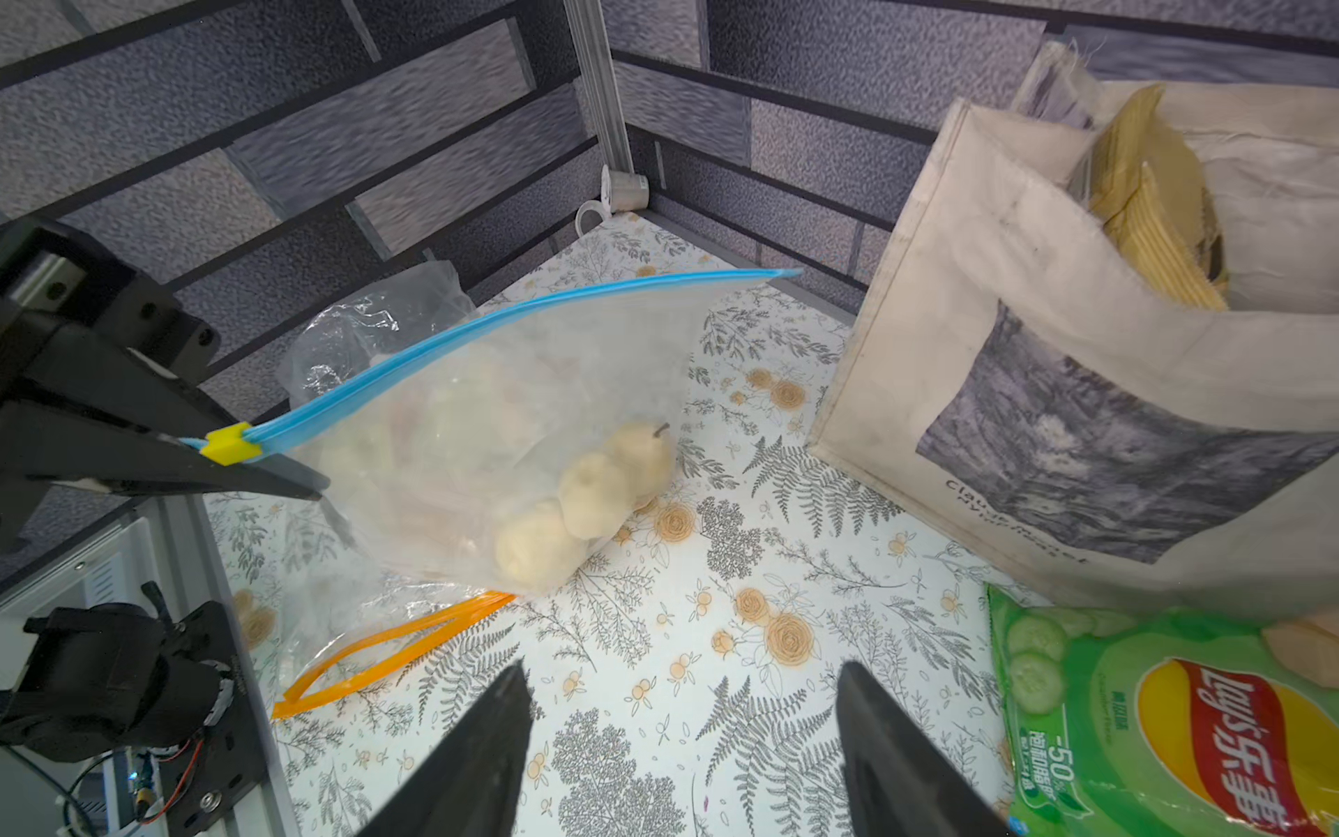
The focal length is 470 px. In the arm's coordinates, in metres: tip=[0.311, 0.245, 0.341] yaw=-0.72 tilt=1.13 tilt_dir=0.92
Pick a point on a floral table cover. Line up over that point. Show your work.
Floral table cover: at (724, 580)
Going straight down, the gripper lands at: (731, 778)
Error right in the image ≈ 0.002 m
Error up in the image ≈ 0.142 m
Image right, in the arm's axes = (cos(yaw), sin(yaw)) = (cos(-0.72), sin(-0.72)) = (0.752, -0.659)
Image up, in the arm's axes = (-sin(yaw), cos(yaw)) = (0.659, 0.752)
Move = error right * image right + error up * image up = 0.002 * (0.752, -0.659) + 0.142 * (0.659, 0.752) = (0.095, 0.105) m
Target = tip + move = (0.311, 0.245) + (0.095, 0.105) = (0.406, 0.350) m
Length of the move = sqrt(0.095^2 + 0.105^2) = 0.142 m
Lined up before the move (within 0.02 m)? 0.142 >= 0.02, so no
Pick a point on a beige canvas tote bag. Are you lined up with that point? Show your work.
Beige canvas tote bag: at (1015, 347)
Going straight down, the gripper lands at: (731, 778)
Error right in the image ≈ 0.188 m
Error up in the image ≈ 0.190 m
Image right, in the arm's axes = (cos(yaw), sin(yaw)) = (cos(-0.72), sin(-0.72)) = (0.752, -0.659)
Image up, in the arm's axes = (-sin(yaw), cos(yaw)) = (0.659, 0.752)
Move = error right * image right + error up * image up = 0.188 * (0.752, -0.659) + 0.190 * (0.659, 0.752) = (0.267, 0.019) m
Target = tip + move = (0.311, 0.245) + (0.267, 0.019) = (0.578, 0.264) m
Length of the move = sqrt(0.267^2 + 0.019^2) = 0.268 m
Lined up (within 0.02 m)? 0.268 >= 0.02, so no
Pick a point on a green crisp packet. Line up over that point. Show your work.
Green crisp packet: at (1159, 725)
Going straight down, the gripper lands at: (731, 778)
Error right in the image ≈ 0.247 m
Error up in the image ≈ 0.021 m
Image right, in the arm's axes = (cos(yaw), sin(yaw)) = (cos(-0.72), sin(-0.72)) = (0.752, -0.659)
Image up, in the arm's axes = (-sin(yaw), cos(yaw)) = (0.659, 0.752)
Move = error right * image right + error up * image up = 0.247 * (0.752, -0.659) + 0.021 * (0.659, 0.752) = (0.200, -0.147) m
Target = tip + move = (0.311, 0.245) + (0.200, -0.147) = (0.511, 0.098) m
Length of the move = sqrt(0.200^2 + (-0.147)^2) = 0.248 m
Lined up before the move (within 0.02 m)? 0.248 >= 0.02, so no
